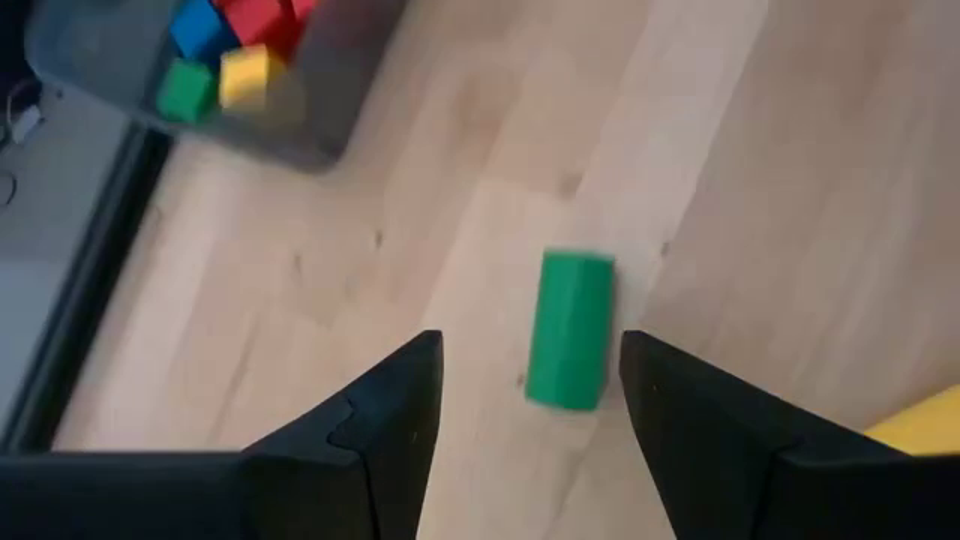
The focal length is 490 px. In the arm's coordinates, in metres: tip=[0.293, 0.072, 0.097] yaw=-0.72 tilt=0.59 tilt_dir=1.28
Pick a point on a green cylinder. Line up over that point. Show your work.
Green cylinder: at (575, 300)
Where the gripper would land: (567, 361)
Error right in the image ≈ 0.004 m
Error up in the image ≈ 0.023 m
Image right, in the arm's axes = (cos(yaw), sin(yaw)) = (cos(-0.72), sin(-0.72)) = (0.752, -0.659)
Image up, in the arm's axes = (-sin(yaw), cos(yaw)) = (0.659, 0.752)
Move = error right × image right + error up × image up = 0.004 × (0.752, -0.659) + 0.023 × (0.659, 0.752) = (0.018, 0.015) m
Goal = tip + move = (0.293, 0.072) + (0.018, 0.015) = (0.311, 0.087) m
Length of the move = √(0.018² + 0.015²) = 0.023 m
Lined up to begin with (within 0.02 m)? 0.023 ≥ 0.02, so no
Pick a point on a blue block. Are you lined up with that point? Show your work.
Blue block: at (201, 32)
Where the gripper would land: (567, 361)
Error right in the image ≈ -0.191 m
Error up in the image ≈ 0.178 m
Image right, in the arm's axes = (cos(yaw), sin(yaw)) = (cos(-0.72), sin(-0.72)) = (0.752, -0.659)
Image up, in the arm's axes = (-sin(yaw), cos(yaw)) = (0.659, 0.752)
Move = error right × image right + error up × image up = -0.191 × (0.752, -0.659) + 0.178 × (0.659, 0.752) = (-0.026, 0.260) m
Goal = tip + move = (0.293, 0.072) + (-0.026, 0.260) = (0.267, 0.332) m
Length of the move = √((-0.026)² + 0.260²) = 0.261 m
Lined up (within 0.02 m)? 0.261 ≥ 0.02, so no
